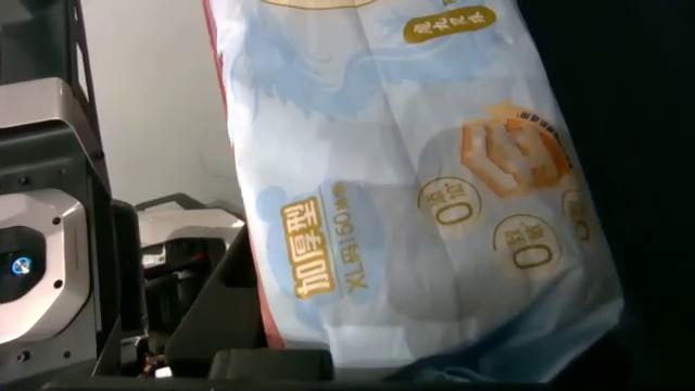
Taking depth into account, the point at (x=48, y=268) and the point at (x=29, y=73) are 0.219 m apart.
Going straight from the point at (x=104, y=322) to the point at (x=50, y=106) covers 0.217 m.
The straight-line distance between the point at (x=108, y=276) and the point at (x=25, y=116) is 0.175 m.
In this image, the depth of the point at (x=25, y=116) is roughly 0.350 m.
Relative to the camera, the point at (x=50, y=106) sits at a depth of 0.355 m.
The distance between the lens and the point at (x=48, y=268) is 0.309 m.
